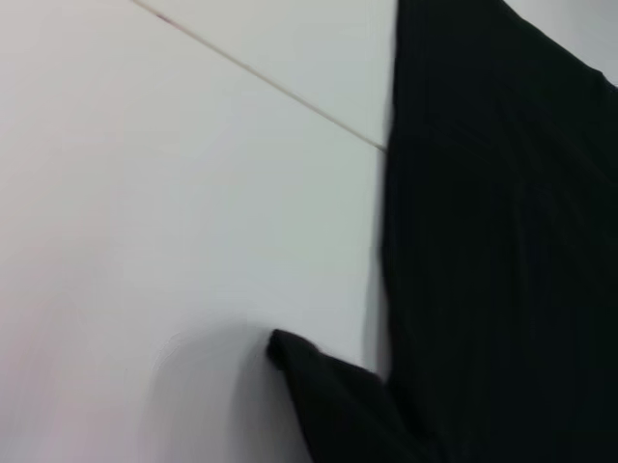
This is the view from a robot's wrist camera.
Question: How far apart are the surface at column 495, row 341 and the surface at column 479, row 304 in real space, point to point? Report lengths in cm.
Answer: 2

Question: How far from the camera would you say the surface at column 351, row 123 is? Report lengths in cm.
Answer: 36

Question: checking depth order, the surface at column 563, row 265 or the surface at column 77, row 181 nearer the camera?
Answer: surface at column 77, row 181

